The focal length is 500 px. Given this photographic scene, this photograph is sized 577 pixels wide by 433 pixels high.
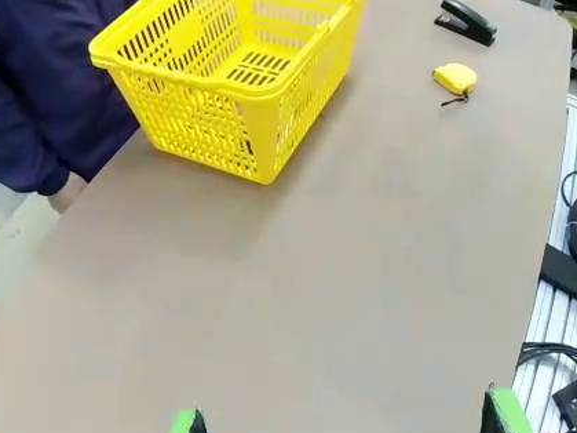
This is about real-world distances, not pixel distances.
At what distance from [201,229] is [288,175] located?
0.14 metres

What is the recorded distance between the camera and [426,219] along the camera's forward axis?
0.61 m

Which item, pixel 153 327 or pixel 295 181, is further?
pixel 295 181

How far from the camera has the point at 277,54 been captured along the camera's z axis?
81.9 cm

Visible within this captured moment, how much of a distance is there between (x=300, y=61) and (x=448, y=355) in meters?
0.34

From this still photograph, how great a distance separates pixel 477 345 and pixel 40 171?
0.75 meters

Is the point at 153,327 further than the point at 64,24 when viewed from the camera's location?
No

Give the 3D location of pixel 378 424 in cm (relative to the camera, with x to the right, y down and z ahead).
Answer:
(8.8, 20.5, 45.7)

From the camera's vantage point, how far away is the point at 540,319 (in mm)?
670

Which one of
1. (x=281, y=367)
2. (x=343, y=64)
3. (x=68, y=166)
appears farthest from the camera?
(x=68, y=166)

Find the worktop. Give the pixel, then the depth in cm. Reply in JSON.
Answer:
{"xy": [327, 323], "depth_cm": 52.7}

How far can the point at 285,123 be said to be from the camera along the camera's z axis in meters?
0.57

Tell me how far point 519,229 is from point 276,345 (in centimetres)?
34.5

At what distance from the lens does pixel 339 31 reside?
0.59 m

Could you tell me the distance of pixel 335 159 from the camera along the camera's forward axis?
0.67 metres

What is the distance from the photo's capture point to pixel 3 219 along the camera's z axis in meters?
1.85

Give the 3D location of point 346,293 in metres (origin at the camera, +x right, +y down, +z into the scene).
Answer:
(0.064, 0.085, 0.548)

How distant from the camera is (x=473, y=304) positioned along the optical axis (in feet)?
1.75
